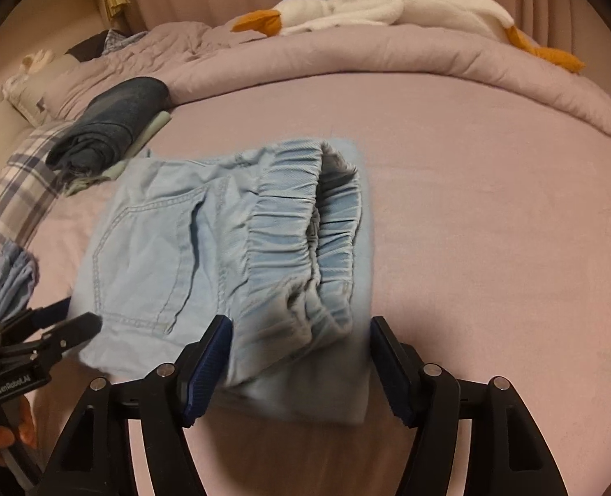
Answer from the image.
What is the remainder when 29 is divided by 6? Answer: 5
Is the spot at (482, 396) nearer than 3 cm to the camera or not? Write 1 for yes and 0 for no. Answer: 0
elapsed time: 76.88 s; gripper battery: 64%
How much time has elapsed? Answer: 76.88 s
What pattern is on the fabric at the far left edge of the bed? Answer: It has a plaid pattern of crossing dark and light lines.
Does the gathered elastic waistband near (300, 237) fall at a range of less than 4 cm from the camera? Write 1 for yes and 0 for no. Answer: 0
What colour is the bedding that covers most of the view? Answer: The bedding is a dusty pink.
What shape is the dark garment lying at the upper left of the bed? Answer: A rolled-up cylinder
